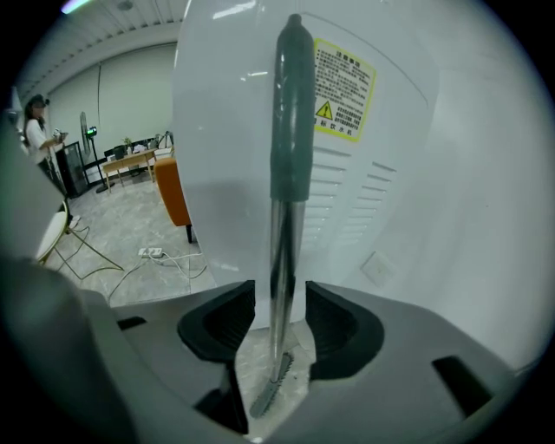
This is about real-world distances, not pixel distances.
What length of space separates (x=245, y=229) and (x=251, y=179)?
53mm

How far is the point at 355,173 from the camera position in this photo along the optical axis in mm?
117

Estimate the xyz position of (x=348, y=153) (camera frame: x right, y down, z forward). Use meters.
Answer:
(0.061, -0.057, 0.103)

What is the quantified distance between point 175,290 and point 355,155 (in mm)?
867

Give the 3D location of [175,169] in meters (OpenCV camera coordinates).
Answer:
(-0.513, -0.235, 0.523)

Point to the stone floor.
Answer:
[131,226]

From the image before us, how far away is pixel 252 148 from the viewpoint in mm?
88

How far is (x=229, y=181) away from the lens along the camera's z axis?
99 mm

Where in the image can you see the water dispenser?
(381, 174)

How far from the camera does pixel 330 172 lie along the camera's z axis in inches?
4.41

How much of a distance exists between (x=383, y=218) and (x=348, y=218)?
87 millimetres

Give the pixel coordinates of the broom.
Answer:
(282, 218)

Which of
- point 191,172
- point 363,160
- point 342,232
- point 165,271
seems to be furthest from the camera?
point 165,271

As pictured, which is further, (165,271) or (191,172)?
(165,271)

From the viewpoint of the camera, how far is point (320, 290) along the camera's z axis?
7.8cm

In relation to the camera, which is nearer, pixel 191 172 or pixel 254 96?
pixel 254 96

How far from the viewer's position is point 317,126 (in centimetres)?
8.5

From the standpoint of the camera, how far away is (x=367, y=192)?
0.138 m

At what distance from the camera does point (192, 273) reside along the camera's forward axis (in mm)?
629

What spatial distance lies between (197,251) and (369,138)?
94.7 cm
